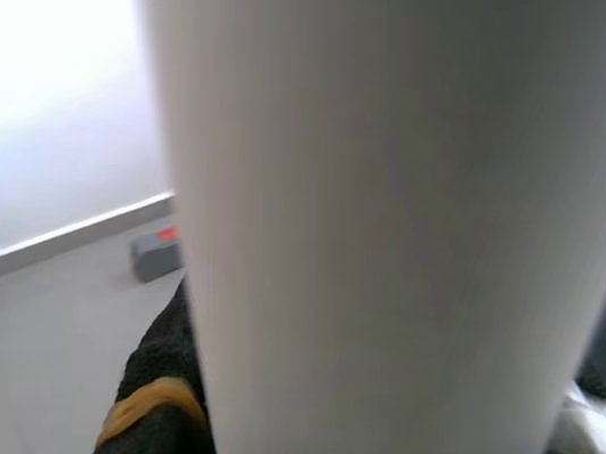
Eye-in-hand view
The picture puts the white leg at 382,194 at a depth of 5.1cm.
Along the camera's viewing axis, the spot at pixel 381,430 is 6.3cm out.
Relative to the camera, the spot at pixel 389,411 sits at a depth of 6.2cm.
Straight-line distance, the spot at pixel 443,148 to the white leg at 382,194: 0.8cm.
